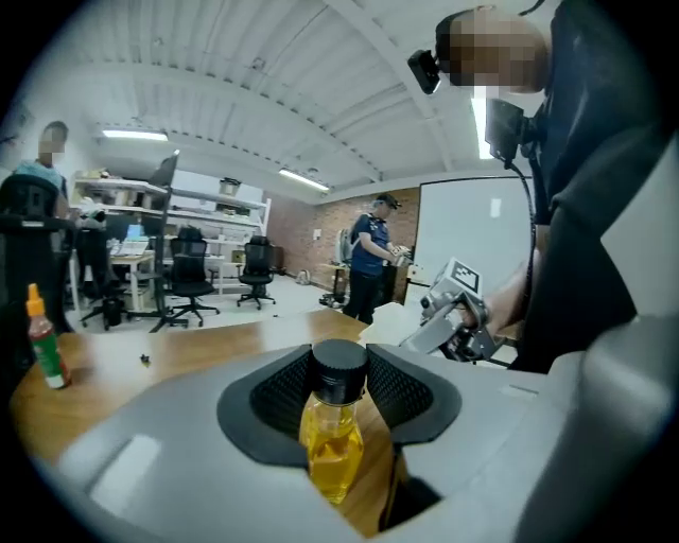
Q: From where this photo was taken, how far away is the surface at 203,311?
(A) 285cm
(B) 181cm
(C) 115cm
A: (B) 181cm
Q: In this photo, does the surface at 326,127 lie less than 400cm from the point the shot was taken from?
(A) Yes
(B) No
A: (A) Yes
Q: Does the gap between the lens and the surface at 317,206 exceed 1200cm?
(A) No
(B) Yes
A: (A) No
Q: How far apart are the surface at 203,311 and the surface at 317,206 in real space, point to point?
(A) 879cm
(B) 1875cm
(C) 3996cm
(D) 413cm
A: (D) 413cm
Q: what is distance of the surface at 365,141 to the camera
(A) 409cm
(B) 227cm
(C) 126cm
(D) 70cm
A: (B) 227cm
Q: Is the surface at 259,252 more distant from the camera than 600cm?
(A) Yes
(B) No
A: (B) No
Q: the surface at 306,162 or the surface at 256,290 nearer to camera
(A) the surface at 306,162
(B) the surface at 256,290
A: (B) the surface at 256,290
